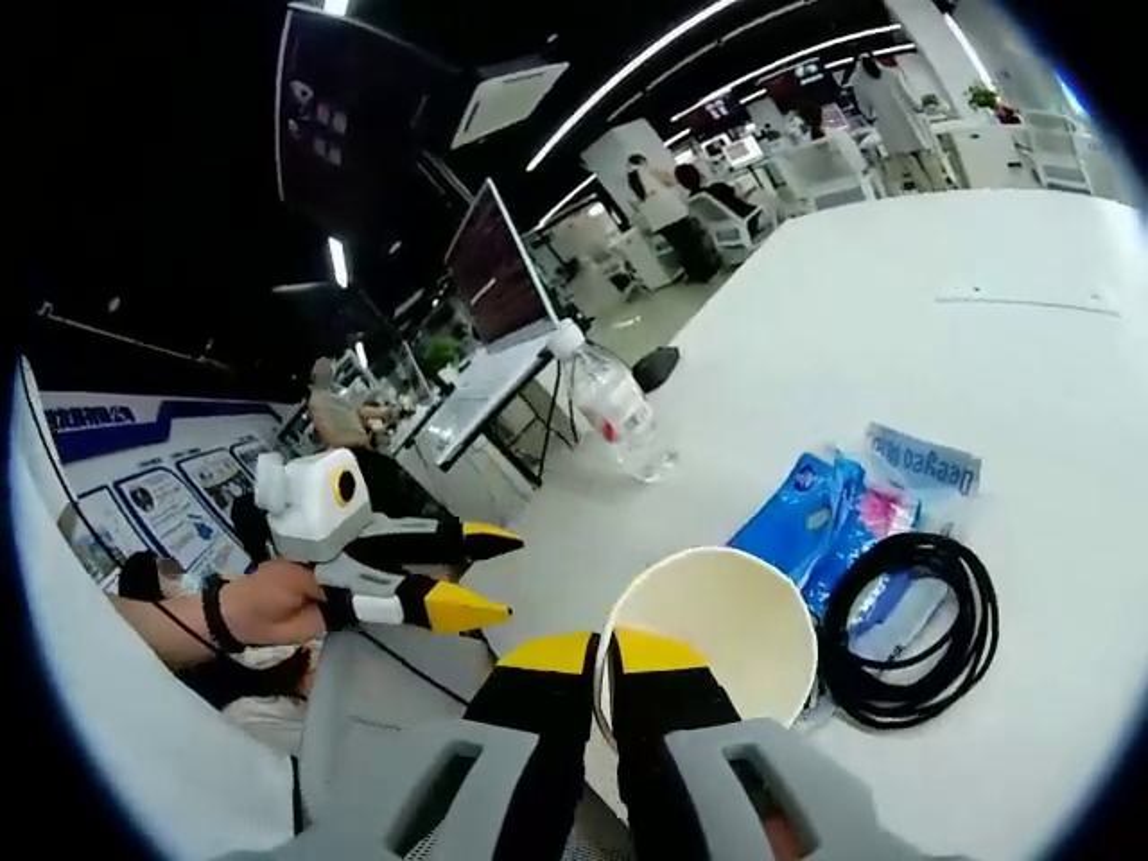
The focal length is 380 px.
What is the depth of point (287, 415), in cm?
333.1
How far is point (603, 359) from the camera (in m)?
0.334
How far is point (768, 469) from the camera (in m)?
0.303
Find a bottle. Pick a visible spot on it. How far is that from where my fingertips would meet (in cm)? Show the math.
Where the fingertips would meet: pixel (624, 604), depth ≈ 12.8 cm
Bottle: pixel (607, 395), depth ≈ 33.0 cm
Forward = object depth − fingertip depth = 33.0 − 12.8 = 20.2 cm
Right of the fingertips ≈ 0.1 cm
Down from the fingertips ≈ -10.3 cm
Distance = √(forward² + right² + down²) = √(20.2² + 0.1² + (-10.3)²) = 22.7 cm
